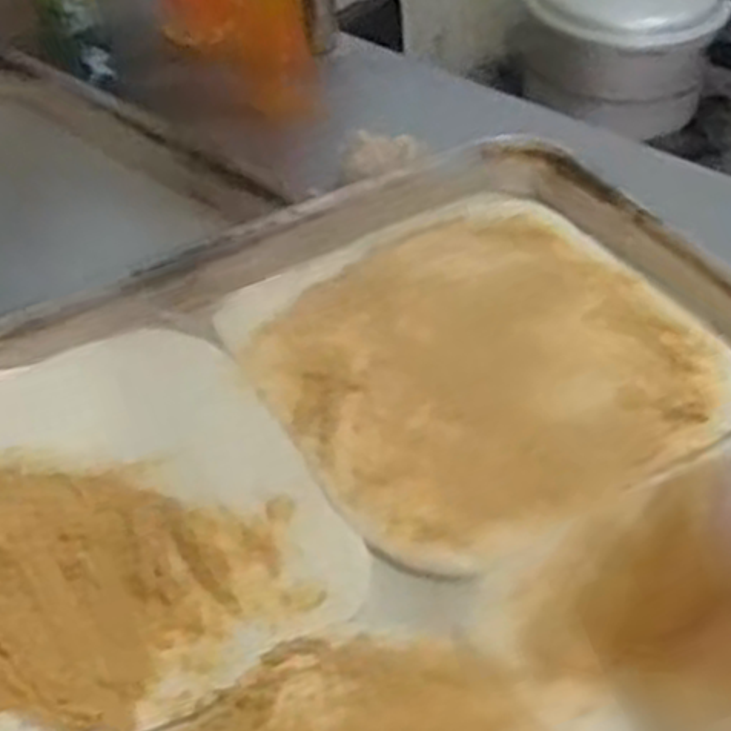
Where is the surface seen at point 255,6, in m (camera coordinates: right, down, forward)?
(-0.091, -0.296, 0.983)

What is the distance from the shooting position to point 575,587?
0.443 metres

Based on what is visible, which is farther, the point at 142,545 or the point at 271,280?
the point at 271,280

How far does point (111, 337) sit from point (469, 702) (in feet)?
0.770

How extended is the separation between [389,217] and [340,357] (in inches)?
3.62

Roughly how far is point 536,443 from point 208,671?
6.42 inches

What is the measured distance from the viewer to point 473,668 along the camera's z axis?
42.6 cm

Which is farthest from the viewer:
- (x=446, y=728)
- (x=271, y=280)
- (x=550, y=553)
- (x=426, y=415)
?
(x=271, y=280)

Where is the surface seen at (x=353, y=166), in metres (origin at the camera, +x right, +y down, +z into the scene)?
(-0.009, -0.156, 0.941)

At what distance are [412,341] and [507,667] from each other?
0.560 ft

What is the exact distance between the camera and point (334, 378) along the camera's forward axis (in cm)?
52.5

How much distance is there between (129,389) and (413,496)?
0.452ft

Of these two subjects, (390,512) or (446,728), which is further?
(390,512)

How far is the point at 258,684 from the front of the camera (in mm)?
417

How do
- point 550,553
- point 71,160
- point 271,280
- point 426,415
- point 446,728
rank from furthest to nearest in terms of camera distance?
point 71,160, point 271,280, point 426,415, point 550,553, point 446,728

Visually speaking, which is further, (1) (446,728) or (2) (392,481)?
(2) (392,481)

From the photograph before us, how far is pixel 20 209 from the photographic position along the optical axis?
68.9cm

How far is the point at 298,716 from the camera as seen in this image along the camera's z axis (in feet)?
1.350

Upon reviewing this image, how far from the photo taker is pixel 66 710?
0.409m

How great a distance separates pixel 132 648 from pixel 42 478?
79mm

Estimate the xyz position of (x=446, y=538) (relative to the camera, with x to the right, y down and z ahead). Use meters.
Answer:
(0.031, 0.066, 0.465)

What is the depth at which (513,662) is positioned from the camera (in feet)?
1.402

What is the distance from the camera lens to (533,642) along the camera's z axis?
432 millimetres
